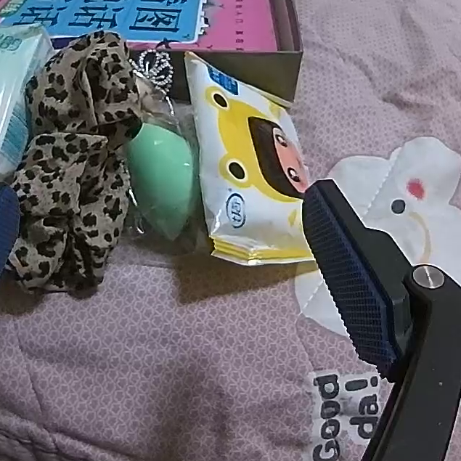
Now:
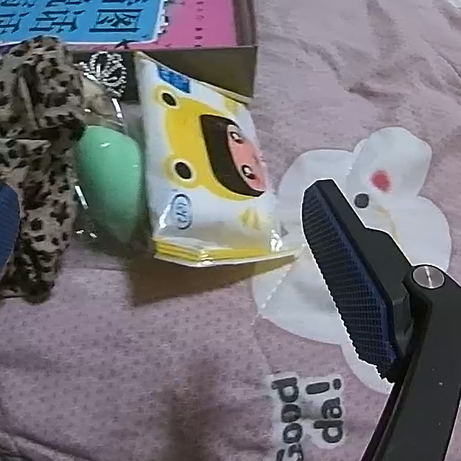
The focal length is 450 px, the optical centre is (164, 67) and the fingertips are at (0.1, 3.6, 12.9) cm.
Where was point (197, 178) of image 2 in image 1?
[249, 179]
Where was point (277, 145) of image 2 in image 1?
[318, 150]
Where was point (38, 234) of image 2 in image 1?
[91, 229]
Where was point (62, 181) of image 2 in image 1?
[114, 177]
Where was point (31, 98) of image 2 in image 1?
[93, 93]
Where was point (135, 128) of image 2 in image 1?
[187, 127]
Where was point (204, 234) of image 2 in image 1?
[255, 234]
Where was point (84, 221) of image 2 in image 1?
[134, 217]
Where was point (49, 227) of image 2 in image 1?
[102, 223]
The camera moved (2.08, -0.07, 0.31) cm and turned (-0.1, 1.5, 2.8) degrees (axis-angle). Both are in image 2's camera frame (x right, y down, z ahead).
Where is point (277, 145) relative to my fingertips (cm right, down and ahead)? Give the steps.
Match in image 1: (318, 150)
Lens distortion: too large to triangulate
Depth by eye ≈ 24.2 cm
Right of the camera ≈ 6.3 cm
Down from the camera ≈ 4.3 cm
Offset = (right, down, depth) - fingertips = (6.3, 4.3, 24.2) - (0.1, 3.6, 12.9) = (6.2, 0.7, 11.3) cm
Between the fingers? no
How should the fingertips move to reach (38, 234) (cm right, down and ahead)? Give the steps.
Match in image 1: (91, 229)
Lens distortion: too large to triangulate
Depth by eye ≈ 16.9 cm
Right of the camera ≈ -5.2 cm
Down from the camera ≈ 6.8 cm
Offset = (right, down, depth) - fingertips = (-5.2, 6.8, 16.9) - (0.1, 3.6, 12.9) = (-5.3, 3.2, 4.0) cm
Between the fingers? no
